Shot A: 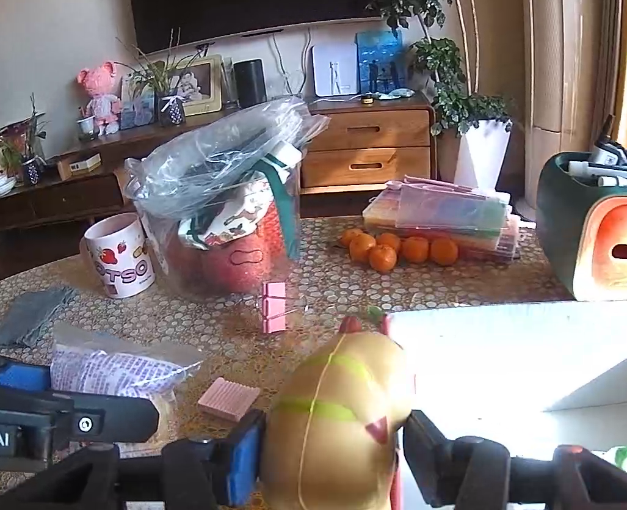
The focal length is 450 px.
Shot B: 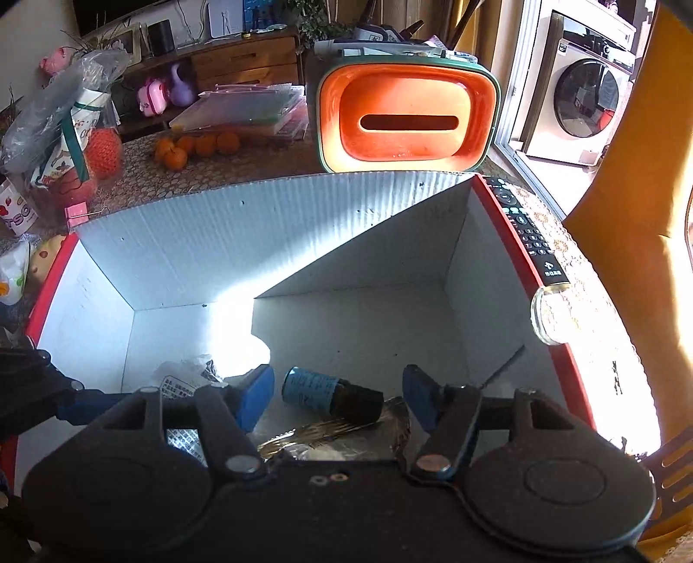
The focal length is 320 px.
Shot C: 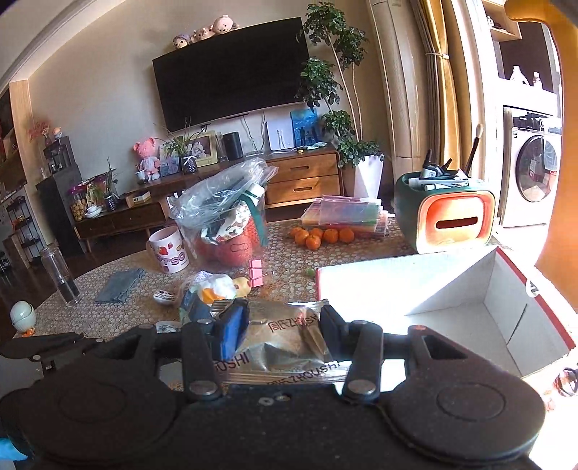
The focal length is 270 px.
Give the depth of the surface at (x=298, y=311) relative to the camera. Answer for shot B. approx. 249mm
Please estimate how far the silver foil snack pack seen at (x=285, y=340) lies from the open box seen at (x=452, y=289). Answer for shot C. approx. 340mm
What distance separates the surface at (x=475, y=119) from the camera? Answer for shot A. approx. 1583mm
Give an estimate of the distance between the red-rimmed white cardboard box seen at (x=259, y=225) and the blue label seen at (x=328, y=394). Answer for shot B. approx. 112mm
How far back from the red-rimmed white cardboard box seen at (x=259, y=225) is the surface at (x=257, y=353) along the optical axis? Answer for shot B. approx. 31mm
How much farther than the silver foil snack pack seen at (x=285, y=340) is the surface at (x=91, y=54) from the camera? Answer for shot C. approx. 1469mm
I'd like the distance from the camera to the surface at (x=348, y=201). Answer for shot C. approx. 682mm
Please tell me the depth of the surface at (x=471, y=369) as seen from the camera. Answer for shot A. approx. 314mm
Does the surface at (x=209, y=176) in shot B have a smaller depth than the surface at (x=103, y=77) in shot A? yep
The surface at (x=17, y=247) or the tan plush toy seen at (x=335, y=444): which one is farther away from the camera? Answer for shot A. the surface at (x=17, y=247)
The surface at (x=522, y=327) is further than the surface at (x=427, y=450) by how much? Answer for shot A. approx. 195mm
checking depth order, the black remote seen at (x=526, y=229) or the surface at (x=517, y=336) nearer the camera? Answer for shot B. the surface at (x=517, y=336)
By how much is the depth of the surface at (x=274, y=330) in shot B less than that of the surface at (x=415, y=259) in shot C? 93mm
